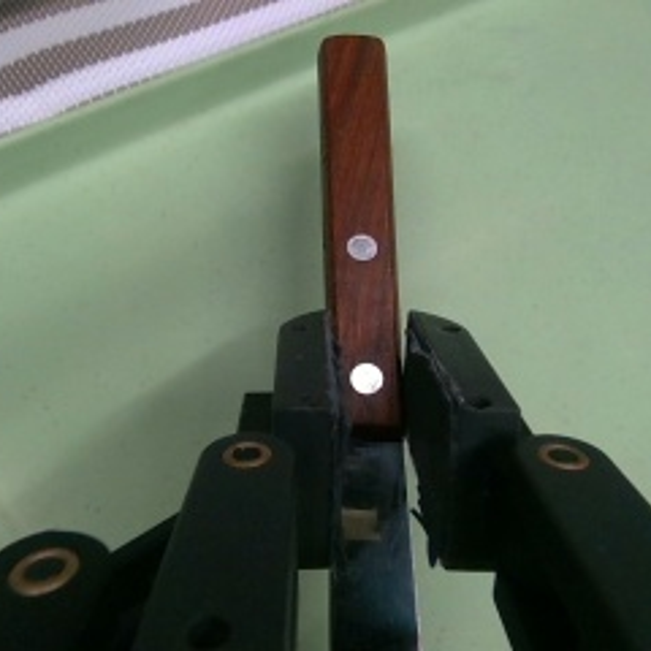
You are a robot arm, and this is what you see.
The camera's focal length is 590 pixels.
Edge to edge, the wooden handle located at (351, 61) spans 12 mm.
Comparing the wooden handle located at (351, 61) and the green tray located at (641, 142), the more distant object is the green tray.
